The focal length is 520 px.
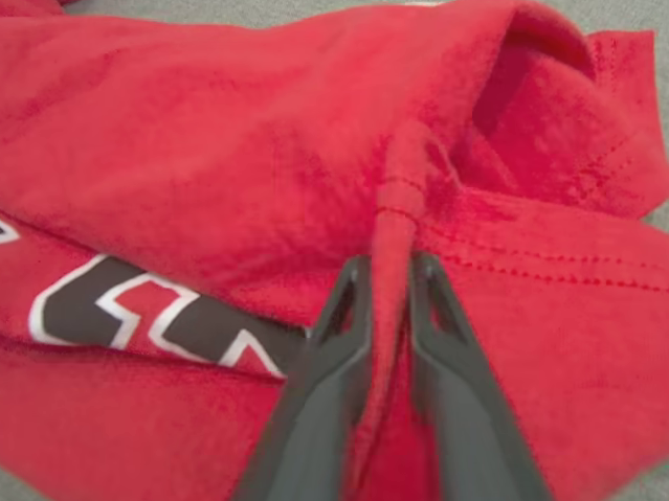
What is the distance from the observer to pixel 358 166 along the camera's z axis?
103 millimetres

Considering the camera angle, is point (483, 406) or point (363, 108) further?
point (363, 108)

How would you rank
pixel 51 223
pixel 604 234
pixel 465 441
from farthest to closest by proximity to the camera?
pixel 51 223 > pixel 604 234 > pixel 465 441

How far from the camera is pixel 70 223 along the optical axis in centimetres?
12.4

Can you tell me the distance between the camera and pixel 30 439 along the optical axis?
11.9 centimetres

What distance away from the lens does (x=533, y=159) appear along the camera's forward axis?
0.411 ft

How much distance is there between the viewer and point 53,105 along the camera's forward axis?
134 mm

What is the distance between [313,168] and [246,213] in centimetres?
1.7

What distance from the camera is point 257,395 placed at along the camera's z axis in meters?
0.116

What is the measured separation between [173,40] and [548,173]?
4.14 inches

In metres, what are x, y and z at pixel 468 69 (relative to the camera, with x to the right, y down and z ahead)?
(0.029, -0.039, 0.107)

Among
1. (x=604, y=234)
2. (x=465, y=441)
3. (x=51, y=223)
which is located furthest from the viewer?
(x=51, y=223)

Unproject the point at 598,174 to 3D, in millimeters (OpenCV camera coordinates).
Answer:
(64, -18, 120)

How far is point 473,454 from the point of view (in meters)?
0.062

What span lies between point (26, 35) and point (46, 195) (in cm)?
4.7

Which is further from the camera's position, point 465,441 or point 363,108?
point 363,108

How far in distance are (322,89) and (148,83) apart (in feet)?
0.154

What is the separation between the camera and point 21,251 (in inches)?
4.94

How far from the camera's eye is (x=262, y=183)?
110 mm

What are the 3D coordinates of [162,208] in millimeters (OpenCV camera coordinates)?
(-37, -9, 116)

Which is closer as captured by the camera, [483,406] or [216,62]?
[483,406]

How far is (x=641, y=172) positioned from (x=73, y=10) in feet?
0.704

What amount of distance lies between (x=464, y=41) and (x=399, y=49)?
0.64 inches
